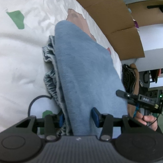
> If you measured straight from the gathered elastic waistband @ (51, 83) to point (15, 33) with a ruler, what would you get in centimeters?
About 11.0 cm
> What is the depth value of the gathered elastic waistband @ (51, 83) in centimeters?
About 14.7 cm
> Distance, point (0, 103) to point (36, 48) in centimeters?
About 10.9 cm
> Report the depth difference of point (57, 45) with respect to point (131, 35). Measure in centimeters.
About -31.5 cm
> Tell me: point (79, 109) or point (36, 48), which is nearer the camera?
Point (79, 109)
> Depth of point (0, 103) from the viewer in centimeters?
About 8.6 cm
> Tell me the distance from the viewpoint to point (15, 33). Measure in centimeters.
About 11.1 cm
